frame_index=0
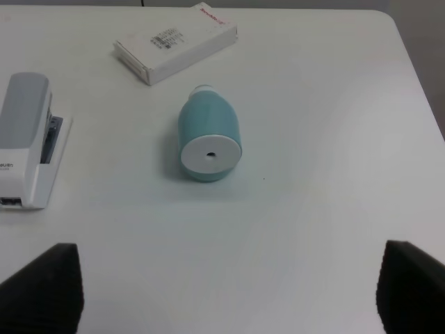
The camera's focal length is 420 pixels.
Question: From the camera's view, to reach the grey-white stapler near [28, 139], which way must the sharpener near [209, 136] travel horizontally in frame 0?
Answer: Left

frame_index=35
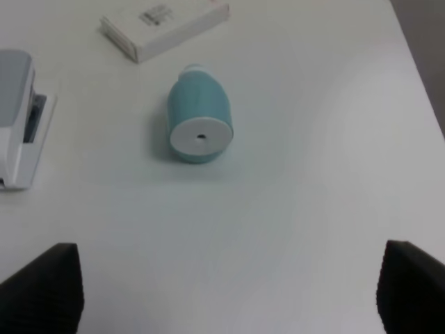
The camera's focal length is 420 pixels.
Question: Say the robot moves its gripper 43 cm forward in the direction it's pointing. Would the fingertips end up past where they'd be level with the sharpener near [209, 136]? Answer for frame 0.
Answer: Yes

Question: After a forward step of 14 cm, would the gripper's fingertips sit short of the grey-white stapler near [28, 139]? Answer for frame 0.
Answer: Yes

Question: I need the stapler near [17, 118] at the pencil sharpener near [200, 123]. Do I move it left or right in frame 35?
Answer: Right

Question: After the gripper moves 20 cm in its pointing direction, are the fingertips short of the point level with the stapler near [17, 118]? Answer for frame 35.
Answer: Yes

